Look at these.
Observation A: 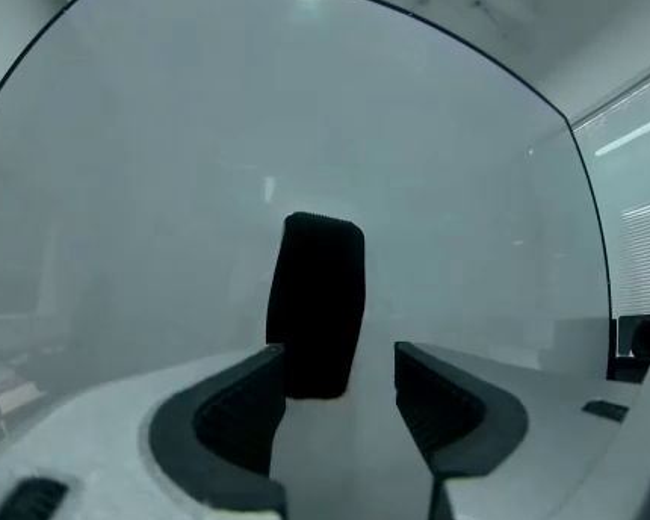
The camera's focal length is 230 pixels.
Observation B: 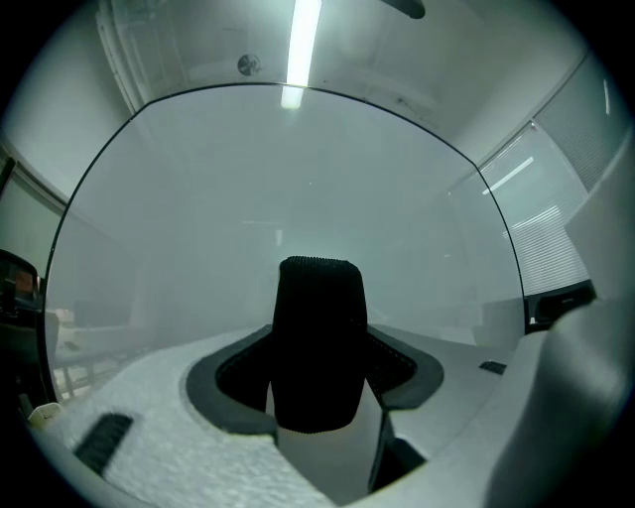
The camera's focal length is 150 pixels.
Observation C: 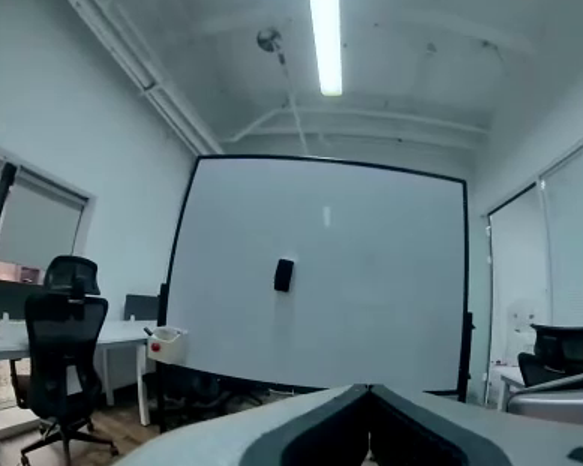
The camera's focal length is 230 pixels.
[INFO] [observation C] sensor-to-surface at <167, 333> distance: 0.799m.
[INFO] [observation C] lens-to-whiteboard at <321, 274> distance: 0.781m.
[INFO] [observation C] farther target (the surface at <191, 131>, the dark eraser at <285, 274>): The surface at <191, 131>.
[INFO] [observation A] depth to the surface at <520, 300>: 0.201m.
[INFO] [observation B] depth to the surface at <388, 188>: 0.177m.
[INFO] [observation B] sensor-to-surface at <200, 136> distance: 0.148m.
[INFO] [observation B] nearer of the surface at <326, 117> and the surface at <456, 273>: The surface at <456, 273>.
